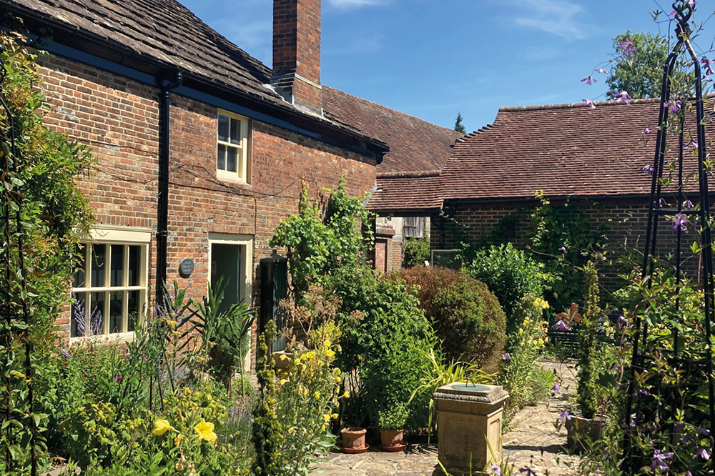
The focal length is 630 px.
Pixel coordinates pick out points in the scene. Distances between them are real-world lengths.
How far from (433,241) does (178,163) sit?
875 centimetres

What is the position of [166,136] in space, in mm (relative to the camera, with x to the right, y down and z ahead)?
(-2832, -1509, 9320)

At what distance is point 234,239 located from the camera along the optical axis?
10906mm

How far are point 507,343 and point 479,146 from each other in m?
9.63

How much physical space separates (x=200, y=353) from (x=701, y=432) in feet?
19.9

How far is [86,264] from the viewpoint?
27.0ft

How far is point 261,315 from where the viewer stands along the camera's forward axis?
37.3 ft

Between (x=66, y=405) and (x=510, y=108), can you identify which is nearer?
(x=66, y=405)

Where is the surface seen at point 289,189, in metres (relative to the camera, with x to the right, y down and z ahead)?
(-1.31, -0.95, 12.20)

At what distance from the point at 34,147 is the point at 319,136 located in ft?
24.3

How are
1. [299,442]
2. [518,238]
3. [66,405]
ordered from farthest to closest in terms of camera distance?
[518,238] → [66,405] → [299,442]

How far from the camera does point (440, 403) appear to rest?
582 centimetres

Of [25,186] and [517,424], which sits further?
[517,424]

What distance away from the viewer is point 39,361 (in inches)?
165

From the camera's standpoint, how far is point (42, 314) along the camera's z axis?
6.22 meters

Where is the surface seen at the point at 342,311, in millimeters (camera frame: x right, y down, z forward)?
(-201, 960, 8242)

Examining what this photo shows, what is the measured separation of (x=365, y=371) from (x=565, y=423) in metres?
2.68

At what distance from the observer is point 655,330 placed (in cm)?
400

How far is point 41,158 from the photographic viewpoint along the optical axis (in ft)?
21.8

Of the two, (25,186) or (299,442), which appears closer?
(299,442)

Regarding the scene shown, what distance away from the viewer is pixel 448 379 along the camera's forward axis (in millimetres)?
7316

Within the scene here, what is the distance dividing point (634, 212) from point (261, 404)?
12.7 meters

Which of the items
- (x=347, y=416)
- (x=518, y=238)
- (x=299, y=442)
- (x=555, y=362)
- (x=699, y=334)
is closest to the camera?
(x=699, y=334)
